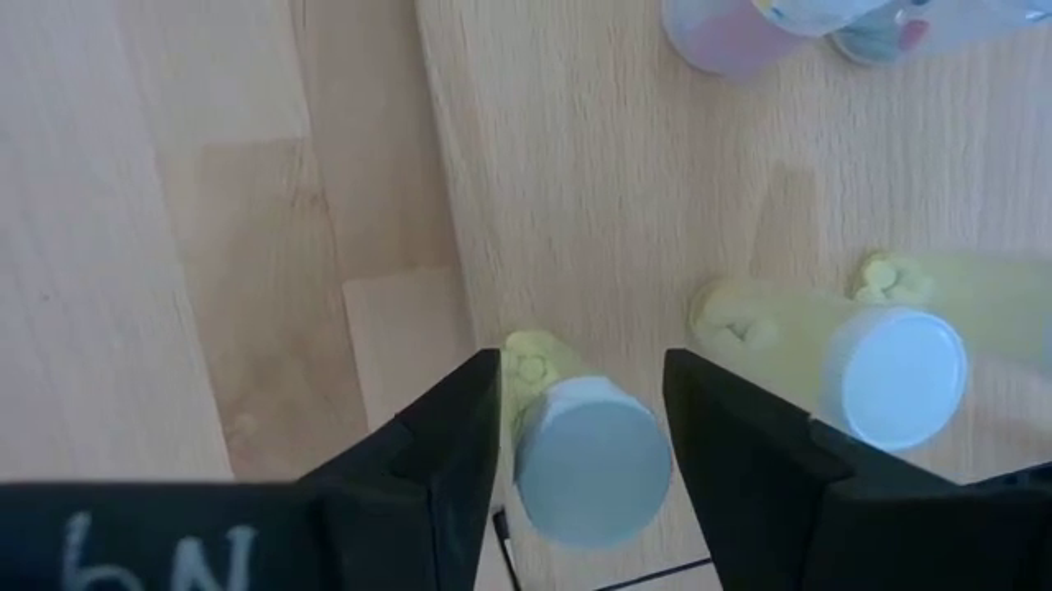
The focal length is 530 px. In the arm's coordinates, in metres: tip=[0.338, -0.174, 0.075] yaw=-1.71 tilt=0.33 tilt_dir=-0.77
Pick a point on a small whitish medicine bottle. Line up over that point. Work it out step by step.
Small whitish medicine bottle: at (594, 453)
Where the gripper would land: (571, 380)
Offset right in the picture ~ -0.004 m
Offset up in the picture ~ -0.005 m
Picture right, in the arm's axes = (cos(yaw), sin(yaw)) = (cos(-1.71), sin(-1.71)) = (-0.139, -0.990)
Picture up, in the arm's axes = (-sin(yaw), cos(yaw)) = (0.990, -0.139)
Move = offset right * picture right + offset up * picture up = -0.004 * (-0.139, -0.990) + (-0.005) * (0.990, -0.139) = (-0.004, 0.005) m
New position = tip + move = (0.338, -0.174) + (-0.004, 0.005) = (0.334, -0.169) m
Length of the move = sqrt((-0.004)**2 + 0.005**2) = 0.006 m
Lined up already (within 0.02 m)? 0.006 < 0.02, so yes
